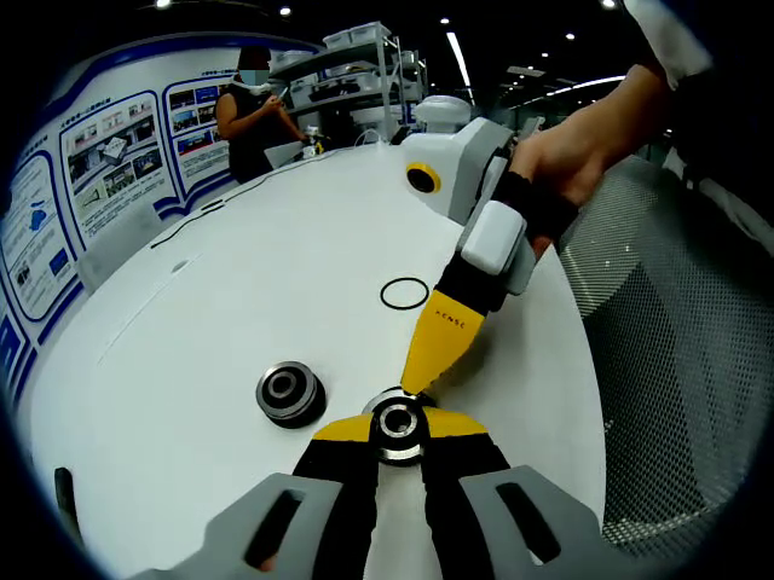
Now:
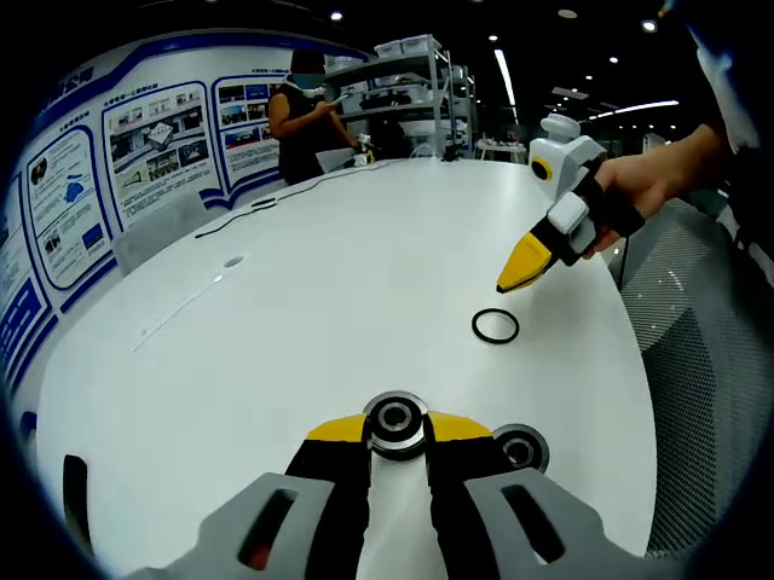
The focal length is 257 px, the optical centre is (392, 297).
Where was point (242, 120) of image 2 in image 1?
[193, 124]
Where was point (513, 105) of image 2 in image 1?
[468, 86]
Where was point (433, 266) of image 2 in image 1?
[351, 244]
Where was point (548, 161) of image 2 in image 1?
moved
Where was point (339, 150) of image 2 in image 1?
[287, 145]
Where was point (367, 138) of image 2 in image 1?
[314, 130]
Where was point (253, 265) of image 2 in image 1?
[196, 266]
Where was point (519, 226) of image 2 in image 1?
hidden
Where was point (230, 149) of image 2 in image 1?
[183, 155]
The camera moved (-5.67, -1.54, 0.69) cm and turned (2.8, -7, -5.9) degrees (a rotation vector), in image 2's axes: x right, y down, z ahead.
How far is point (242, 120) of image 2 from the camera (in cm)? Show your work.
Same point in image 1: (193, 124)
Lens distortion: too large to triangulate
Depth by eye ≈ 154.9 cm
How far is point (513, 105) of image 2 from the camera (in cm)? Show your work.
Same point in image 1: (468, 86)
Lens distortion: too large to triangulate
Depth by eye ≈ 411.4 cm
